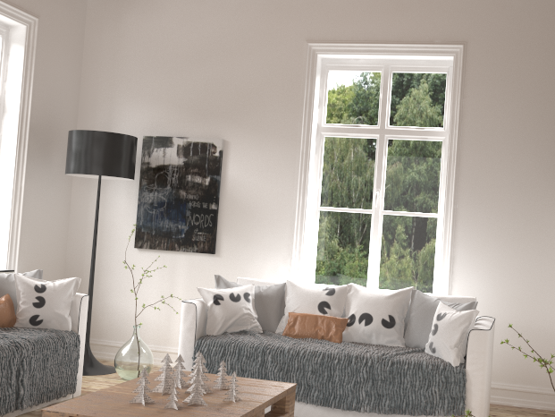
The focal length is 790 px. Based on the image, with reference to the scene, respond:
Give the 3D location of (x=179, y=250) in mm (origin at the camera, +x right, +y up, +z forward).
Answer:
(-773, -328, 6351)

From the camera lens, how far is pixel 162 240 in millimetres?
6399

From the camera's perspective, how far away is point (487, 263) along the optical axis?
5.65m

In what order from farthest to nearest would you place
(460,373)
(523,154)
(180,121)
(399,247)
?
1. (180,121)
2. (399,247)
3. (523,154)
4. (460,373)

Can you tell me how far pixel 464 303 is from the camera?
4912mm

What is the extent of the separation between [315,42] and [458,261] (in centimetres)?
200

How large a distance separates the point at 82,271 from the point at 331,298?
2.37m

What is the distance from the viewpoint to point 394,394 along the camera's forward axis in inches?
182

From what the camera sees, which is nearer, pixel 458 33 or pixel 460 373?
pixel 460 373

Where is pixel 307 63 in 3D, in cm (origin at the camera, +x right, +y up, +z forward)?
(24, 112, 614)

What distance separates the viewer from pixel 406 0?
5930 millimetres

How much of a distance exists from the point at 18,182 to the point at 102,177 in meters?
0.61

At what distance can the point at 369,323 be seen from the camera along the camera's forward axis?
5088 millimetres

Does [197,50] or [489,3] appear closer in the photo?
[489,3]

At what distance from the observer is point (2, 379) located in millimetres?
4323

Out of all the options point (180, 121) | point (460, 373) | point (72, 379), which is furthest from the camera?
point (180, 121)

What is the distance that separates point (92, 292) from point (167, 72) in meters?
1.85

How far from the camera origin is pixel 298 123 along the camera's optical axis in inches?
242

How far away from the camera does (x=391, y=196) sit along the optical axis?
6100 mm

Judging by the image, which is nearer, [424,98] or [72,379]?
[72,379]

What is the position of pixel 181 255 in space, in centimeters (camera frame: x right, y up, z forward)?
(-76, -37, 638)

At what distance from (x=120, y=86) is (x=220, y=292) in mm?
2261

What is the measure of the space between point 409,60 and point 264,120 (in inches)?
48.2
